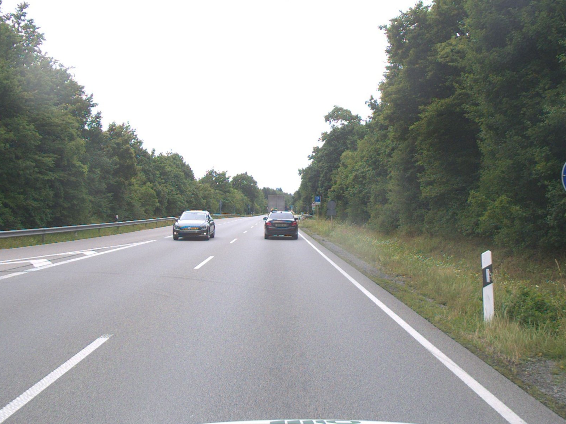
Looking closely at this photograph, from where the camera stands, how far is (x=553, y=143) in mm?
12944

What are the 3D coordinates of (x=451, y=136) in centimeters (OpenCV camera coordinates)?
(695, -298, 2357)

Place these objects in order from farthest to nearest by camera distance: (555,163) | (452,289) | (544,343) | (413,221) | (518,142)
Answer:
(413,221) → (518,142) → (555,163) → (452,289) → (544,343)

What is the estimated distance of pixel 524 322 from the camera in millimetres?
7240

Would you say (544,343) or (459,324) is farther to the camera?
(459,324)

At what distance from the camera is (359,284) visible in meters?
11.9

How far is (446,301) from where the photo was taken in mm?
9772

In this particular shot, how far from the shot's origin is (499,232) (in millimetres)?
17006

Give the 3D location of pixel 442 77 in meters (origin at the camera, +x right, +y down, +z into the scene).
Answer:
(6.77, -5.43, 24.21)

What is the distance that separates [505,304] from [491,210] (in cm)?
665

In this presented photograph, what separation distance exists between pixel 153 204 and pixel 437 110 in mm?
51872

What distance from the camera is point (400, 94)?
2237 centimetres

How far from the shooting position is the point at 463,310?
8.55 metres

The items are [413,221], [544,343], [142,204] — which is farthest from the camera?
[142,204]

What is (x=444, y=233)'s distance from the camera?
24403mm

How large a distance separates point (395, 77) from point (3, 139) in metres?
19.8

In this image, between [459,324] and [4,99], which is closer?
[459,324]

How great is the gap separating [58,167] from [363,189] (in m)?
27.3

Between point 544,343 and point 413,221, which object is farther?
point 413,221

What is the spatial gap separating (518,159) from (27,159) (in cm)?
2720

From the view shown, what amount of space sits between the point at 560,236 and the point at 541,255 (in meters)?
1.04

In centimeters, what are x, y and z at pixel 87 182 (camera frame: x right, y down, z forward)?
(-1439, -208, 4206)

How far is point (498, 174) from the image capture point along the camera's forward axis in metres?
14.5
